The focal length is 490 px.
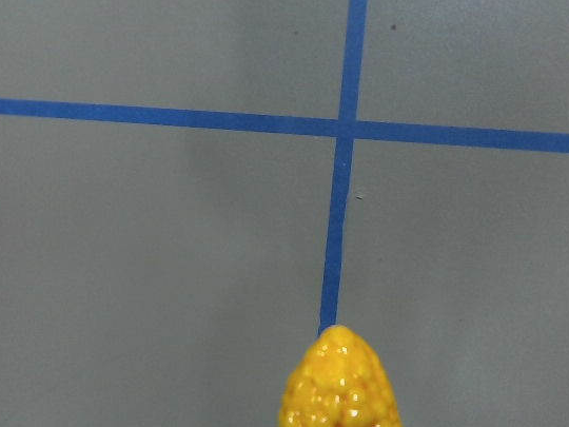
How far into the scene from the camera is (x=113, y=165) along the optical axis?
30.4 cm

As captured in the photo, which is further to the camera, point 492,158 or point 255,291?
point 255,291

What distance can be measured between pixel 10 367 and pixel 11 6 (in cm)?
23.1

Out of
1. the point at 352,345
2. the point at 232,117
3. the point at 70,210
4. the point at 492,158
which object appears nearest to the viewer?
the point at 352,345

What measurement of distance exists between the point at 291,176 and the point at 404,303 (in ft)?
0.32

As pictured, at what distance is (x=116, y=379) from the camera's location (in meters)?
0.31

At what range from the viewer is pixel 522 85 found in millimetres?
262

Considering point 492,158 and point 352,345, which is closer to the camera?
point 352,345

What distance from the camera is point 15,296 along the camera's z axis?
0.32 metres

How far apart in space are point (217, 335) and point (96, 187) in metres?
0.12

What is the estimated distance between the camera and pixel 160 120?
296 mm

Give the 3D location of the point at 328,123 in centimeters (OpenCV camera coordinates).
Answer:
(2.5, -5.1, 27.9)

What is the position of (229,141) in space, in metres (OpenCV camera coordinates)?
(-0.033, -0.042, 0.290)

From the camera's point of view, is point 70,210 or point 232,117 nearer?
point 232,117

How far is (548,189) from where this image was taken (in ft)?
0.86

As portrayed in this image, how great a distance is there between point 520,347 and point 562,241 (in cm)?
6.3

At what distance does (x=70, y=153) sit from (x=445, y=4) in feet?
0.78

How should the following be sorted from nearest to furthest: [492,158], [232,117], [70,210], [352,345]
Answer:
[352,345]
[492,158]
[232,117]
[70,210]

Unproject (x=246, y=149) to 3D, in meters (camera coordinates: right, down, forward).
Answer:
(-0.023, -0.038, 0.289)

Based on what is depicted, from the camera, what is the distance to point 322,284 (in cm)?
28.6

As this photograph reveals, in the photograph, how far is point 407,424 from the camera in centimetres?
28.3

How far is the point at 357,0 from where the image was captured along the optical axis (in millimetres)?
273

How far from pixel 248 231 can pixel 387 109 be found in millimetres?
107
